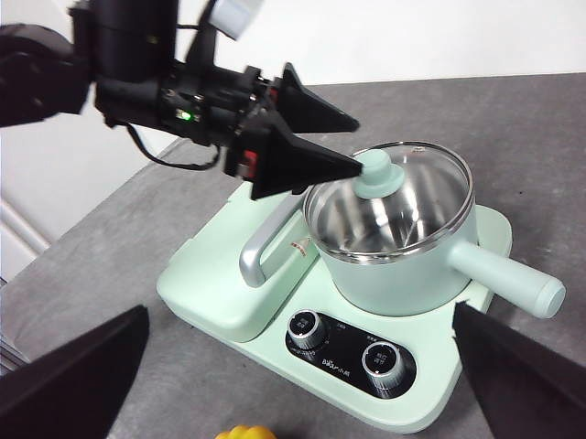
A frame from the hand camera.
> please estimate depth for the steamer @ (x=403, y=275)
34.7 cm
> Please report the left/right offset of the steamer @ (x=403, y=275) from the gripper.
8.6 cm right
